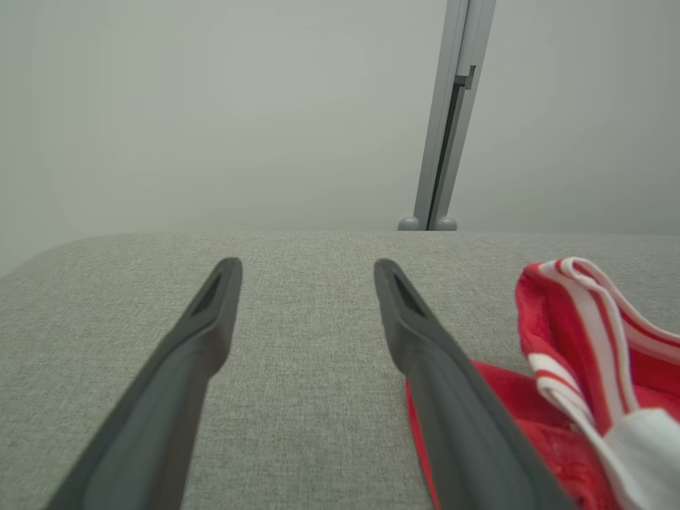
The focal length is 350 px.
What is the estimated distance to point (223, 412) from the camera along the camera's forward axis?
0.190m

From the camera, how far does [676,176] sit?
24.99 inches

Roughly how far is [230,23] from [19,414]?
21.12 inches

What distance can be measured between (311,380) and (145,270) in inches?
7.95

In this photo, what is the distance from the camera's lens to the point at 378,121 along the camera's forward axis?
577mm

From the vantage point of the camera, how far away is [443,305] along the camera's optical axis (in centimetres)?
27.0

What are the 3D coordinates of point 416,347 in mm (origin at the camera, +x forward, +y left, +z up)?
(77, -16, -20)

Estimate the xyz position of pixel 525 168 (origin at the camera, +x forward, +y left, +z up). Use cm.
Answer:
(62.8, -32.9, 15.4)

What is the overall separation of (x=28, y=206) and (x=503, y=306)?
860mm

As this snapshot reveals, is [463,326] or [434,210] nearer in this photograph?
[463,326]

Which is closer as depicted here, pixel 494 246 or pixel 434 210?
pixel 494 246

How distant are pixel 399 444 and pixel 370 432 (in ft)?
0.052

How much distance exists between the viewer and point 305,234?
0.383 m

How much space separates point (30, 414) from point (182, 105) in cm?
51.3

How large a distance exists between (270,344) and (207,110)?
1.571 ft

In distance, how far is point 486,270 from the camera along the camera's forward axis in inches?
12.44

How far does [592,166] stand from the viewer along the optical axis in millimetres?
625

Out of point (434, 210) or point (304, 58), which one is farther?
point (434, 210)

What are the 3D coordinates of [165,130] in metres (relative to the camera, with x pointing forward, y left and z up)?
(0.574, 0.304, 0.218)

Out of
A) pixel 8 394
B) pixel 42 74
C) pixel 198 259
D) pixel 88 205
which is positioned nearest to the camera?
pixel 8 394

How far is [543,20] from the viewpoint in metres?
0.498

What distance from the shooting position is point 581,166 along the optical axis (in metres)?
0.625

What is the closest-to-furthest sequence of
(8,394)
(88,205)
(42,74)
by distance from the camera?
(8,394)
(42,74)
(88,205)
